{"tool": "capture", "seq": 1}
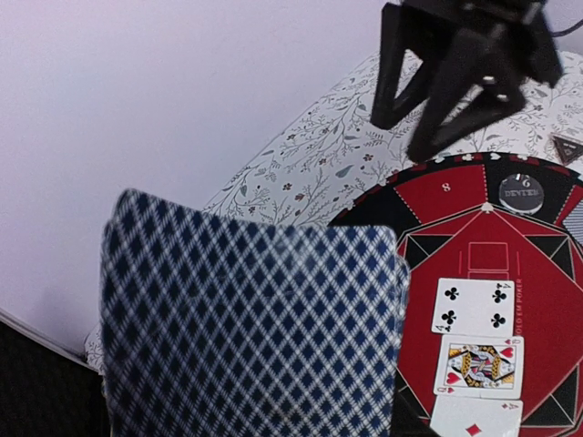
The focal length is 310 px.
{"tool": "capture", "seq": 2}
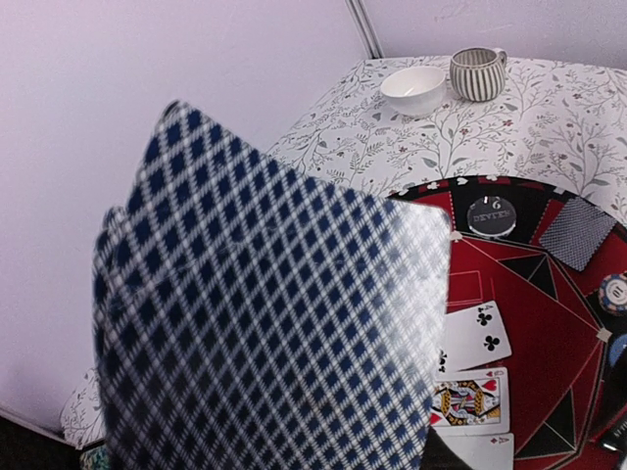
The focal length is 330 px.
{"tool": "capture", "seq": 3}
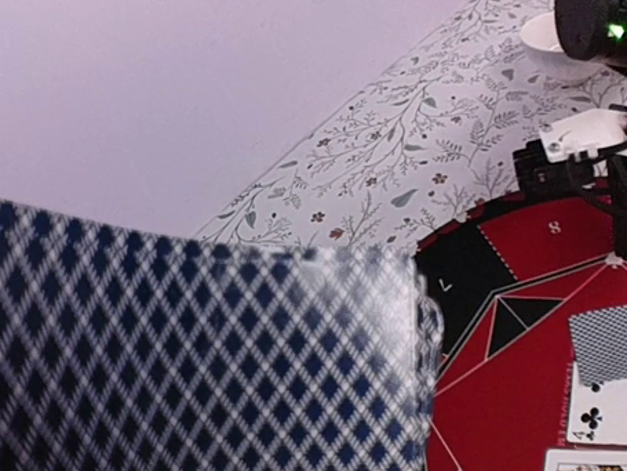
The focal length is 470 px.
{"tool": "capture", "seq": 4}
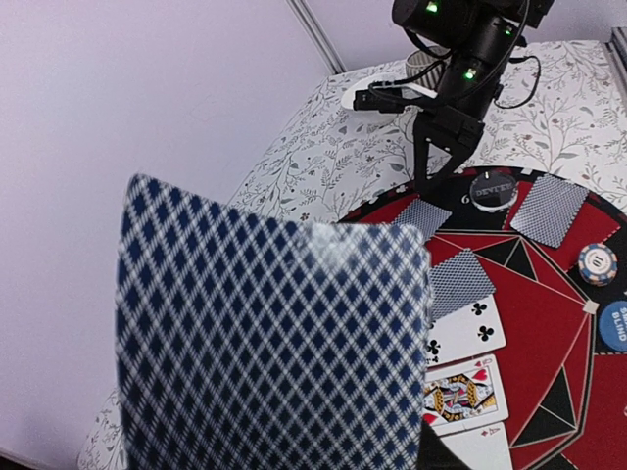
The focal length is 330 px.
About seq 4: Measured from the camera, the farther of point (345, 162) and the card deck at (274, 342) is point (345, 162).
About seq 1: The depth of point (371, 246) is 63 mm.
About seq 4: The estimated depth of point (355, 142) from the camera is 581 mm.
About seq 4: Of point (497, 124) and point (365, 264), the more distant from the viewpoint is point (497, 124).
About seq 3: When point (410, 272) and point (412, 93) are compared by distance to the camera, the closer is point (410, 272).
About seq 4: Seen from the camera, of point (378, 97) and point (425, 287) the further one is point (378, 97).
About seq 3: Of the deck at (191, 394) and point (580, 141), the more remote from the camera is point (580, 141).
